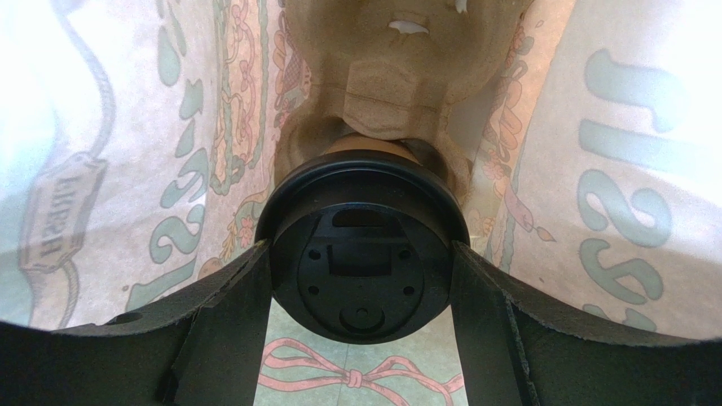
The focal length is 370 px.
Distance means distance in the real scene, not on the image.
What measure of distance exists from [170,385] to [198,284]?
0.03 metres

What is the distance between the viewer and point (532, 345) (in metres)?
0.07

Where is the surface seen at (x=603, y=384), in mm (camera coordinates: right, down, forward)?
(36, 27, 55)

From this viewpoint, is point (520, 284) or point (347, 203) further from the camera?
point (347, 203)

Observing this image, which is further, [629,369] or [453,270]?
[453,270]

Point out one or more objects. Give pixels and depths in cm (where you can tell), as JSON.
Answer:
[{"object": "takeout coffee", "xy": [360, 211], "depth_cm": 13.0}, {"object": "moulded cardboard carrier", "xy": [397, 93]}]

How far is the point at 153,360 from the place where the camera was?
62mm

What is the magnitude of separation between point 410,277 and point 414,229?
2.1 cm

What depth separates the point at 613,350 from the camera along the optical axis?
0.167 feet

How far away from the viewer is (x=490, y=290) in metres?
0.10

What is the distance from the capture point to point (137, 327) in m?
0.07

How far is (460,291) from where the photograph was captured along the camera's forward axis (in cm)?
13.2

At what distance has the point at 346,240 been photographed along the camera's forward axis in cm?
13.3

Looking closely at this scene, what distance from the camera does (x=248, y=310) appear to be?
110 mm

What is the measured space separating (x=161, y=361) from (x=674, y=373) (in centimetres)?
7.7

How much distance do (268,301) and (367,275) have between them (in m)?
0.04

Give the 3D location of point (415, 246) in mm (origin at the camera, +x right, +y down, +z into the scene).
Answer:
(18, 15, 133)
